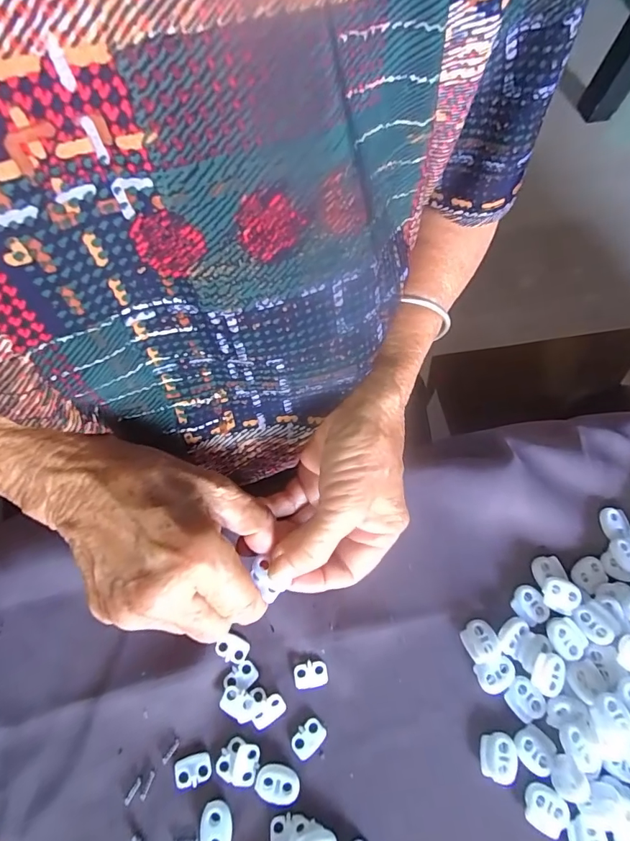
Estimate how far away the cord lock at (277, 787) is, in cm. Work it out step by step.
Edge pixels: (254, 785), (300, 785)
Physical size: about 2.4 cm
Size in pixels = 300 - 254 = 46 px
Focal length: about 440 px
Distance from the camera = focal length * physical size / size in pixels = 440 * 2.4 / 46 = 23.0 cm
